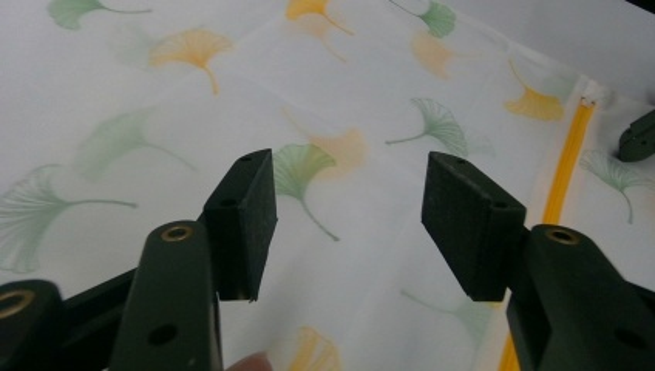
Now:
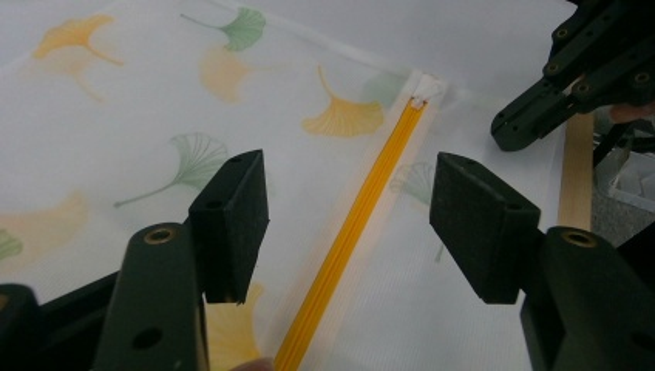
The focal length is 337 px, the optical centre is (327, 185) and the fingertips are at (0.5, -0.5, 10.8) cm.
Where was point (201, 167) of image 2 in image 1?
[440, 125]
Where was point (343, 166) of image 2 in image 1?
[542, 142]
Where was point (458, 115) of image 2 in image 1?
[620, 118]
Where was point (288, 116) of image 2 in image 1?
[491, 97]
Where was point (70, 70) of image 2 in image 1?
[316, 33]
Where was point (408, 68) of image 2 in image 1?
[575, 72]
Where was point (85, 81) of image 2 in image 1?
[329, 43]
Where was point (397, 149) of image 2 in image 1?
[578, 136]
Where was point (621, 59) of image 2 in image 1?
out of view
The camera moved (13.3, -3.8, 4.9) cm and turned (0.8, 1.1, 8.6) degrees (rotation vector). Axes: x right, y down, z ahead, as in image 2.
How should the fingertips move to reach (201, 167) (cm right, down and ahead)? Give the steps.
Same point in image 1: (440, 125)
Lens distortion: small
With the camera's turn undone = (440, 125) rotated by (-0.8, -1.1, -8.6) degrees = (423, 115)
Parallax in x = 423 - 201 = 222 px
Pixels from centre = 423 - 327 = 96 px
Depth = (focal length * move right - pixels from centre * move ahead) / parallax = (337 * 13.3 - 96 * 4.9) / 222 = (4482.1 - 470.4) / 222 = 4011.7 / 222 = 18.1 cm
Right of the camera = (x - centre x) * depth / focal length = (201 - 327) * 18.1 / 337 = -6.8 cm
Down from the camera = (y - centre y) * depth / focal length = (167 - 185) * 18.1 / 337 = -1.0 cm
Offset = (right, down, depth) - fingertips = (-6.8, -1.0, 18.1) - (0.5, -0.5, 10.8) = (-7.3, -0.5, 7.3) cm
Between the fingers? no
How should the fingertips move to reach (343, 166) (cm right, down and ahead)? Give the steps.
Same point in image 1: (542, 142)
Lens distortion: small
With the camera's turn undone = (542, 142) rotated by (-0.8, -1.1, -8.6) degrees = (524, 117)
Parallax in x = 524 - 343 = 181 px
Pixels from centre = 524 - 327 = 197 px
Depth = (focal length * move right - pixels from centre * move ahead) / parallax = (337 * 13.3 - 197 * 4.9) / 181 = (4482.1 - 965.3) / 181 = 3516.8 / 181 = 19.4 cm
Right of the camera = (x - centre x) * depth / focal length = (343 - 327) * 19.4 / 337 = 0.9 cm
Down from the camera = (y - centre y) * depth / focal length = (166 - 185) * 19.4 / 337 = -1.1 cm
Offset = (right, down, depth) - fingertips = (0.9, -1.1, 19.4) - (0.5, -0.5, 10.8) = (0.4, -0.6, 8.6) cm
Between the fingers? no
